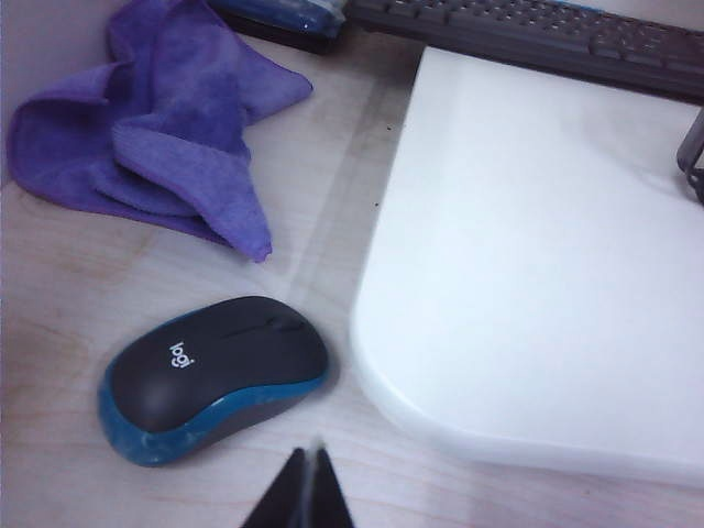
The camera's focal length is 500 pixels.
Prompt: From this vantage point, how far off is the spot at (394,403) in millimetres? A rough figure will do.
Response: 179 millimeters

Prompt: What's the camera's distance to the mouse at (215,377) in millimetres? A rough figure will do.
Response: 198 millimeters

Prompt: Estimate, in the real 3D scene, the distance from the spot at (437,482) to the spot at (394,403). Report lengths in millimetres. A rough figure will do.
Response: 60 millimeters

